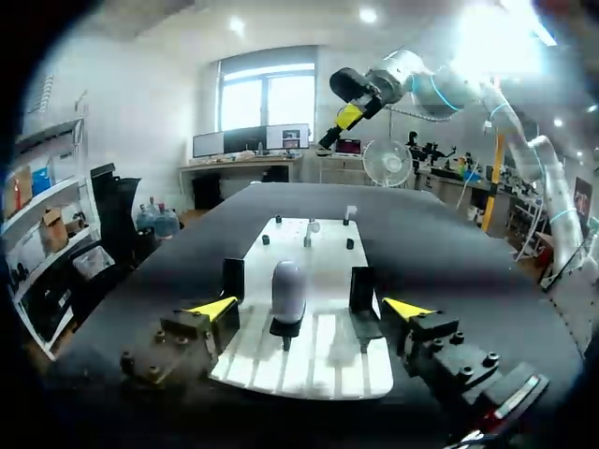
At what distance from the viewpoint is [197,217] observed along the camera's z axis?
2459 millimetres

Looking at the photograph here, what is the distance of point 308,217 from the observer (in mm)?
392

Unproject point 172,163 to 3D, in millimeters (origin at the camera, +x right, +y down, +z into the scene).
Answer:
(-1932, -936, 2208)

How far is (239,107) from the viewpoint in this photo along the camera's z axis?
8.640 feet

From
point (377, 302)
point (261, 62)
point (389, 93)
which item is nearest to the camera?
point (377, 302)

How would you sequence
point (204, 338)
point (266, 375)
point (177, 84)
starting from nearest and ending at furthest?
point (204, 338), point (266, 375), point (177, 84)

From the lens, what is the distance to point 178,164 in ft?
7.605

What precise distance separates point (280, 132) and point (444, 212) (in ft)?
7.988

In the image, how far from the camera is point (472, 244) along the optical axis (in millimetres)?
282

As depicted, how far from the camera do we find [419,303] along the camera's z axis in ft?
0.567

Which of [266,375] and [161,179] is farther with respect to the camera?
[161,179]

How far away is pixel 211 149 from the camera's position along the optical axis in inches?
99.01

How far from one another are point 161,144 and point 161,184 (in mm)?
558

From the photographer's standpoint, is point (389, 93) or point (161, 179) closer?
point (389, 93)

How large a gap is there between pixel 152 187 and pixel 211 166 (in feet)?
2.847

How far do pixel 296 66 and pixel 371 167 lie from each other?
8.020 ft

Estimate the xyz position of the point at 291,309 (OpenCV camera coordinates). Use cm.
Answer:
(-1.2, 5.6, 12.8)

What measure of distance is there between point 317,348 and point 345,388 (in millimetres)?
40

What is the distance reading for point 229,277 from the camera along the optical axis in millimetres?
171

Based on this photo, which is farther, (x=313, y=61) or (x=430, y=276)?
(x=313, y=61)

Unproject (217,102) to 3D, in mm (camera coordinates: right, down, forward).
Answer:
(-1503, -2096, 2517)

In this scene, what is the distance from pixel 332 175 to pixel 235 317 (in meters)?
2.416

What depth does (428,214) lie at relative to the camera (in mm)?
424
